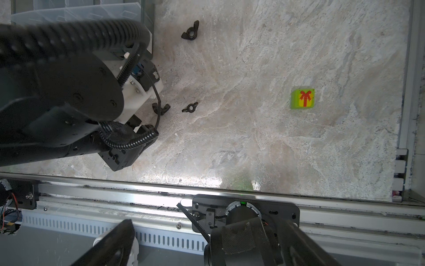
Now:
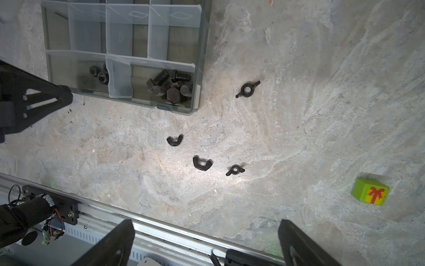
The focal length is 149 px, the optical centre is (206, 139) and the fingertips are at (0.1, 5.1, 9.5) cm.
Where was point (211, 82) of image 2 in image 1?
[162, 33]
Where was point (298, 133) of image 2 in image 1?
[238, 62]
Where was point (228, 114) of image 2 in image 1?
[179, 58]
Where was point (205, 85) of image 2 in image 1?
[157, 36]
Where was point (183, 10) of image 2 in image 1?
out of view
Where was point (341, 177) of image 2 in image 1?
[279, 95]
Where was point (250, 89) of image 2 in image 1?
[194, 33]
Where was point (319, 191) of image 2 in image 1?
[264, 112]
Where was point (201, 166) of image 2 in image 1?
[160, 112]
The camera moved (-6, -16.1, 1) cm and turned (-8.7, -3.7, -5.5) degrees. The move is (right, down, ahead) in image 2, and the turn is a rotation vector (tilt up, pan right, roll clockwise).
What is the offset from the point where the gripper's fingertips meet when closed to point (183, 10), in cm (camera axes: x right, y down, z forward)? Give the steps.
Match in image 1: out of view, so can't triangulate
Depth by eye ~ 21.5 cm
Right of the camera ~ -3.3 cm
Down from the camera ~ -17.4 cm
From the fingertips = (right, down, depth) - fingertips = (-3.3, -17.4, 21.5) - (0.1, 5.1, 9.5) = (-3.4, -22.5, 12.0) cm
Is that point where the fingertips would close? no
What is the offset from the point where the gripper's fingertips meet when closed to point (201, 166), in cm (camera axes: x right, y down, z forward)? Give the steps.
Match in image 1: (160, 112)
Lens distortion: small
Corrected for the turn = (160, 112) rotated by (8.7, 3.7, 5.5) degrees = (173, 84)
Parallax in y = 84 - 166 = -82 px
Pixels from centre = 84 - 139 = -55 px
Depth = (focal length * move down - pixels from centre * move ahead) / parallax = (149 * (-16.1) - (-55) * 1) / (-82) = (-2398.9 - (-55)) / (-82) = -2343.9 / (-82) = 28.6 cm
Right of the camera ~ -0.9 cm
Down from the camera ~ 4.8 cm
From the fingertips = (right, down, depth) - fingertips = (-0.9, 4.8, 28.6) - (0.1, 5.1, 9.5) = (-1.0, -0.3, 19.1) cm
Is that point where the fingertips would close? no
